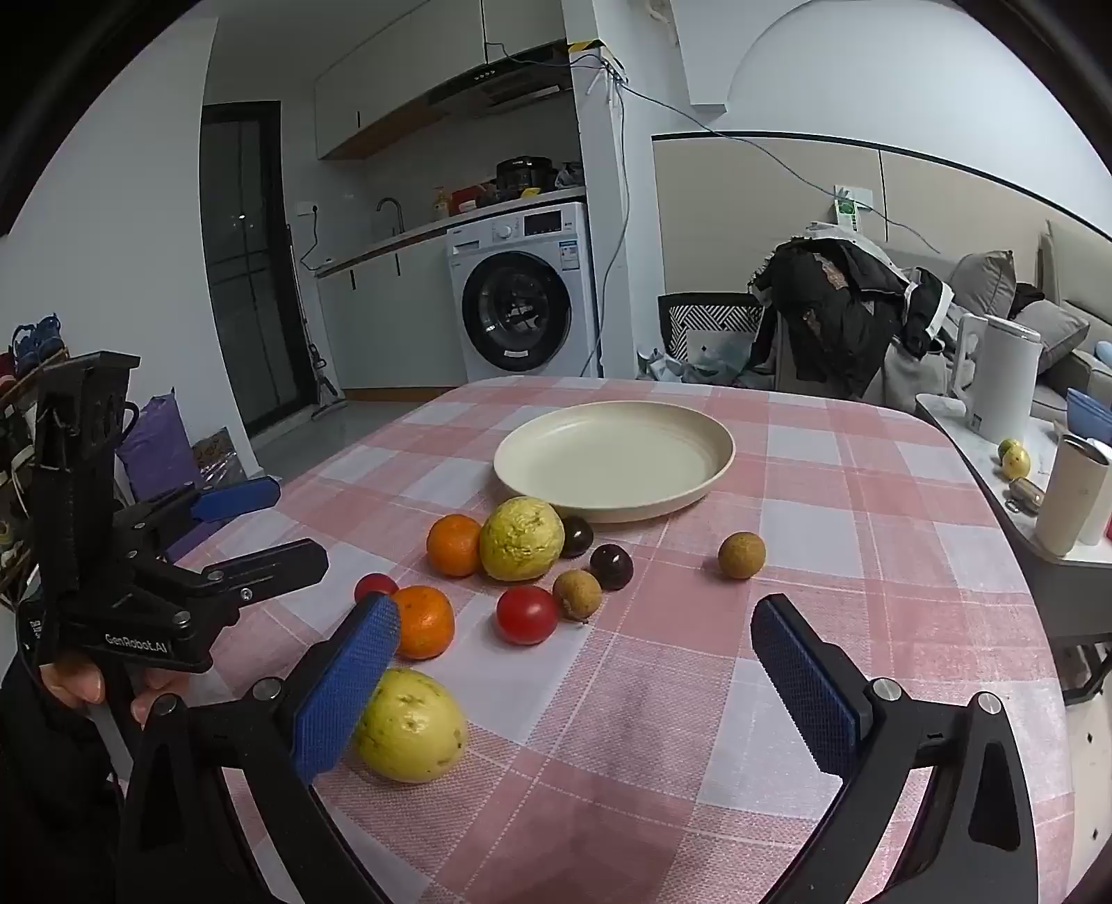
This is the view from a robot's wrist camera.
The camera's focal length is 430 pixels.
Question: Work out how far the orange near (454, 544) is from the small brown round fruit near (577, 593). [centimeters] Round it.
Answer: 8

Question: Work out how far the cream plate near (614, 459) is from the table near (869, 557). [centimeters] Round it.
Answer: 22

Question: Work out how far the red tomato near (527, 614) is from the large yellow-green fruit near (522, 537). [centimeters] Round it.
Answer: 4

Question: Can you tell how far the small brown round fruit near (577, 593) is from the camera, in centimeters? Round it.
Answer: 20

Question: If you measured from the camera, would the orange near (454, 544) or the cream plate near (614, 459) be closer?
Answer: orange

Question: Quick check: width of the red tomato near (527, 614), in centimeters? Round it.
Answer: 3

